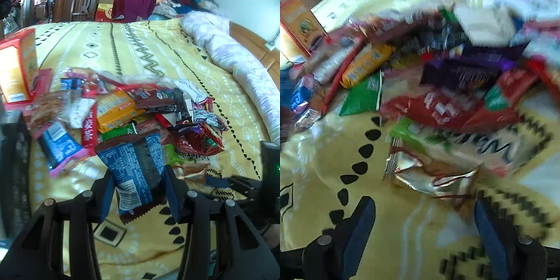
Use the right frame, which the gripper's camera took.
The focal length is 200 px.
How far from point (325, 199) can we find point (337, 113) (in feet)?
0.373

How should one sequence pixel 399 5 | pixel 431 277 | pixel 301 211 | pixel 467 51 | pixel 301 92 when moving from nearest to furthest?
pixel 431 277
pixel 467 51
pixel 301 211
pixel 301 92
pixel 399 5

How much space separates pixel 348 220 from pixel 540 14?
22.8 centimetres

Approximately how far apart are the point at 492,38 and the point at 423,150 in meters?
0.107

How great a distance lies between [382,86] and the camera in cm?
21.2

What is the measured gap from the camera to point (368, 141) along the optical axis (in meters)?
0.195

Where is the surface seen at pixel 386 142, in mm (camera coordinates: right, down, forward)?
(-32, 2, 186)

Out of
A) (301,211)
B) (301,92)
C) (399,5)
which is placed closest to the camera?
(301,211)

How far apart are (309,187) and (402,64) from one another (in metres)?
0.170

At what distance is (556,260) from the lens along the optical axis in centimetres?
5.7

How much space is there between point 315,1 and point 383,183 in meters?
1.857

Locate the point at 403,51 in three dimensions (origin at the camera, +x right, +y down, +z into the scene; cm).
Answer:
(-1.9, -9.7, 20.2)

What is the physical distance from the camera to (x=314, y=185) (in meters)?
0.182

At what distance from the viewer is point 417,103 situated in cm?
13.9

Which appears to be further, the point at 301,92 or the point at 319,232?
the point at 301,92

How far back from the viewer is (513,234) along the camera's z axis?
2.93 inches

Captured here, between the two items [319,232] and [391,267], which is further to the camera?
[319,232]

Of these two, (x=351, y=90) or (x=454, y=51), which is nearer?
(x=454, y=51)

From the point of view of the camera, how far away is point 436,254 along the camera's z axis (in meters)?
0.110

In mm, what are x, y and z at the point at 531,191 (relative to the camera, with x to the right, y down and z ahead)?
(75, 34, 116)

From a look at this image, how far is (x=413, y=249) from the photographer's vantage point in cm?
11.6

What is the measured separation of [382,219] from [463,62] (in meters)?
0.131

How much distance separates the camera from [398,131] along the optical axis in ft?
0.520
